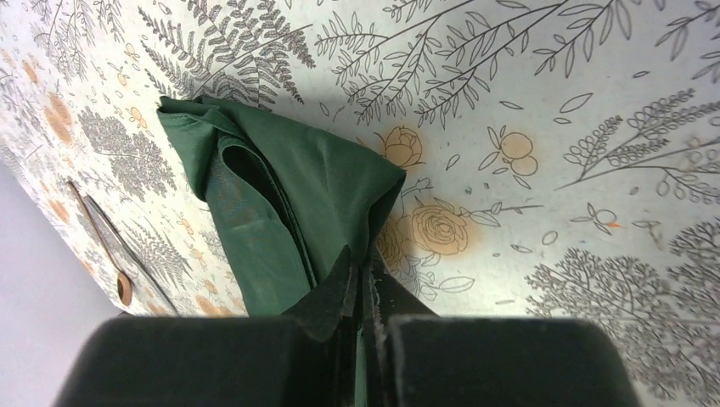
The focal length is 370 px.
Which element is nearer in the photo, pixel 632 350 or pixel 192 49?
pixel 632 350

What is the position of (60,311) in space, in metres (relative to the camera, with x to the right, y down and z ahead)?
(-0.585, 0.201, 0.701)

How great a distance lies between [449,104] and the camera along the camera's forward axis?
12.8 centimetres

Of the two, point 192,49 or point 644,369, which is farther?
point 192,49

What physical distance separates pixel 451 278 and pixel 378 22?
0.114 metres

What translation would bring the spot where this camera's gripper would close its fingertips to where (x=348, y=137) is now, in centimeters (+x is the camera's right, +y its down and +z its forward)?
(-0.6, -4.9, 1.2)

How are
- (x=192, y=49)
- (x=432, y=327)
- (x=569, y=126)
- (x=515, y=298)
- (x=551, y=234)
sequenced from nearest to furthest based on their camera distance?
(x=432, y=327)
(x=569, y=126)
(x=551, y=234)
(x=515, y=298)
(x=192, y=49)

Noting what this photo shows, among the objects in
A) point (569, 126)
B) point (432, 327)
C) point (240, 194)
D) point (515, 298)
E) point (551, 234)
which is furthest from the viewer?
point (240, 194)

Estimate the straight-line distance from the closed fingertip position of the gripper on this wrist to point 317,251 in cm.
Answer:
6.2

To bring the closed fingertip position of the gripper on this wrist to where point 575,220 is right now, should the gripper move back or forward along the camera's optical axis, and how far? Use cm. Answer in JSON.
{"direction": "back", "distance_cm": 2.4}

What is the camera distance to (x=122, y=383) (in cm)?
3.0

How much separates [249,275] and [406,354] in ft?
0.830

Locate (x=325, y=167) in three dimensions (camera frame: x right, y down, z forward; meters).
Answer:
(-0.016, -0.017, 0.154)

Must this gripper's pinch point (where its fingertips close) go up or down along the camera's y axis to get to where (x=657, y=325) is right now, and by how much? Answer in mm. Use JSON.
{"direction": "down", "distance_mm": 23}

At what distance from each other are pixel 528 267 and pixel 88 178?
1.456 feet

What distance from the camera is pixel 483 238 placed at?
0.150 metres

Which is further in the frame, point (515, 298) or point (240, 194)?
point (240, 194)

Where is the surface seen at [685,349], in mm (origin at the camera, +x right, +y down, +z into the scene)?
(113, 50, 127)

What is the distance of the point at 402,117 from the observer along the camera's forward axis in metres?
0.142

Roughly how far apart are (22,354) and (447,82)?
0.896 m

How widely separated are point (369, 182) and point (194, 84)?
0.426 feet

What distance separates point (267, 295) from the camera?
268mm

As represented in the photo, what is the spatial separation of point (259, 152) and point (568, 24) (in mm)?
144

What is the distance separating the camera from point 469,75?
0.392 feet

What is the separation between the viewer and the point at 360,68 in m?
0.140

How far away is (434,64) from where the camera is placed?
0.124 meters

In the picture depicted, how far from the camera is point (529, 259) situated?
0.143 meters
